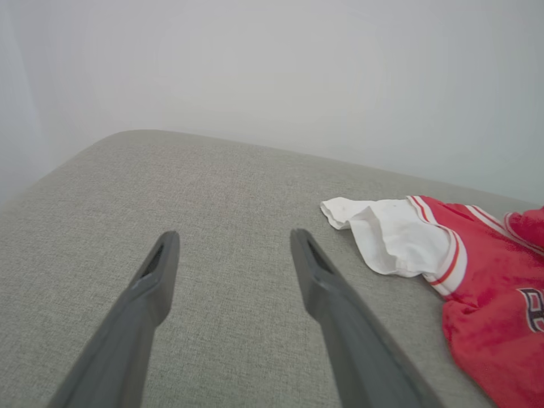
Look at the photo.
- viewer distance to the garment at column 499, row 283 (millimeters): 262
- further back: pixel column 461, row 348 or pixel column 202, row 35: pixel column 202, row 35
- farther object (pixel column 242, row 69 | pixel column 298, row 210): pixel column 242, row 69
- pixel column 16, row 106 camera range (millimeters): 563
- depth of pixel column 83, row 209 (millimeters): 272
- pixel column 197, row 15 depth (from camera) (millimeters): 480
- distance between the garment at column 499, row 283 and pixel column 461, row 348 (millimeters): 89
